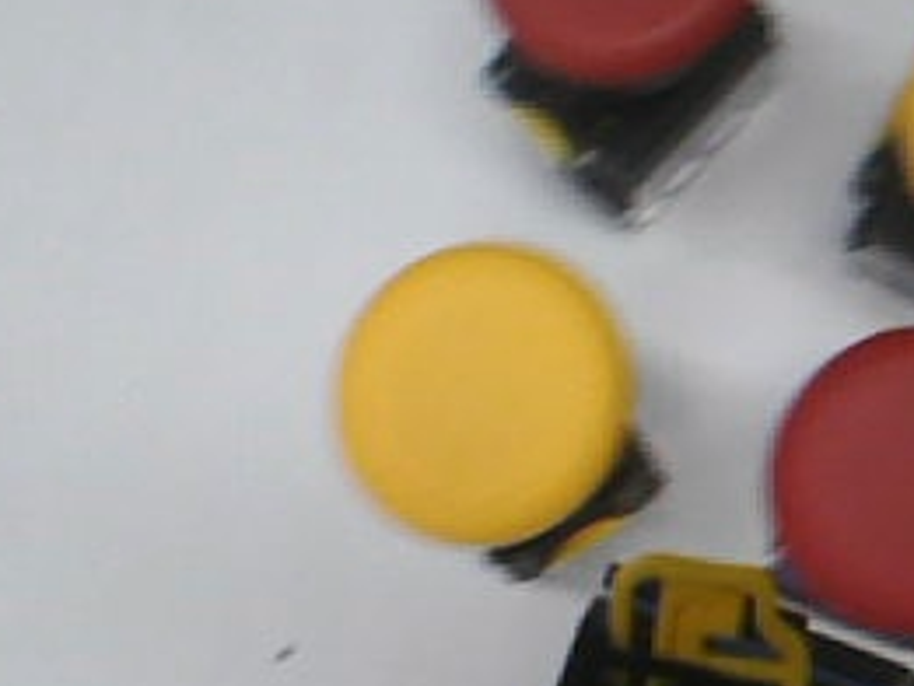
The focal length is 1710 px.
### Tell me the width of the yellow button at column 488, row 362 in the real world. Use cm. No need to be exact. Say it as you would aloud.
four centimetres

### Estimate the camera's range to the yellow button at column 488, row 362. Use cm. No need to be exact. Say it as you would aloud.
twenty-two centimetres

